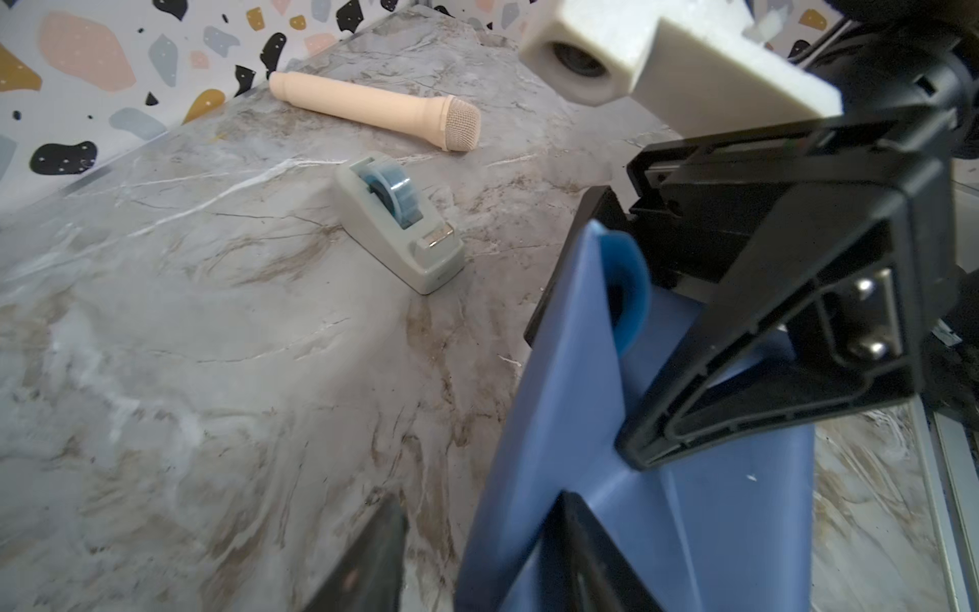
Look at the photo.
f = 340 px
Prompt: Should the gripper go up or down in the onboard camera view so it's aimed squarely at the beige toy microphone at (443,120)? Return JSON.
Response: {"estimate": "up"}

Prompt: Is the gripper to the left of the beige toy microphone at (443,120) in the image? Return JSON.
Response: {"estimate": false}

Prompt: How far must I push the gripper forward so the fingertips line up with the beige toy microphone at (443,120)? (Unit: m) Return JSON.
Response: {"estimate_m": 0.333}

